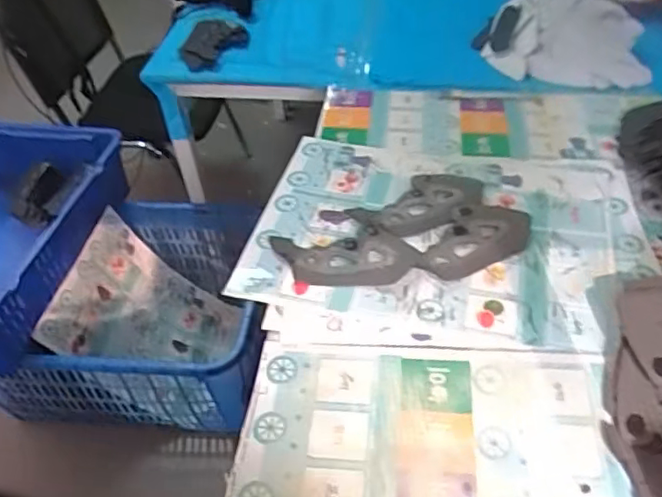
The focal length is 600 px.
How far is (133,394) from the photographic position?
1422 millimetres

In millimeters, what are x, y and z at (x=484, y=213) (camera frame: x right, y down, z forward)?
(248, -57, 959)

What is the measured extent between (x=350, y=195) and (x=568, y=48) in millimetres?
678

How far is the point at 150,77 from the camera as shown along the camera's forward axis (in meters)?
1.416

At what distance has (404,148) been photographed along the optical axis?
1130 mm

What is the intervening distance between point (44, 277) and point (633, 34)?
4.648ft

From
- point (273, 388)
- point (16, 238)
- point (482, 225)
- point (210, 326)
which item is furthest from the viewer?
point (210, 326)

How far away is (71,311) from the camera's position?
145.0cm

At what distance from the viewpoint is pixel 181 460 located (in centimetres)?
155.3

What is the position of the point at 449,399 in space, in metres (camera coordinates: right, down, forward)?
(0.144, 0.184, 0.722)

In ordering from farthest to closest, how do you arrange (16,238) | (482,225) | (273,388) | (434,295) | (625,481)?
(16,238), (482,225), (434,295), (273,388), (625,481)

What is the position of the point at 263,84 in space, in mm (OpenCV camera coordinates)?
(-154, -375, 1375)

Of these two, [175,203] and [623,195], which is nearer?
[623,195]

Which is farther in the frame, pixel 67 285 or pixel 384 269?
pixel 67 285

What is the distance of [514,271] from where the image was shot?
2.857 feet

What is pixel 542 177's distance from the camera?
1.023 metres

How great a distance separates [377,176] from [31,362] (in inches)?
34.06

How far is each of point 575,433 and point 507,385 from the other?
0.304 feet

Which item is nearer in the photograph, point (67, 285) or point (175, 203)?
point (67, 285)

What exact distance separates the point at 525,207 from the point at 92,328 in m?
1.072

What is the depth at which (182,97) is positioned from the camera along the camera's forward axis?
144.4 cm

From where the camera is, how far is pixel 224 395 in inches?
54.61

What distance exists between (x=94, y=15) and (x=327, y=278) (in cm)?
180.8
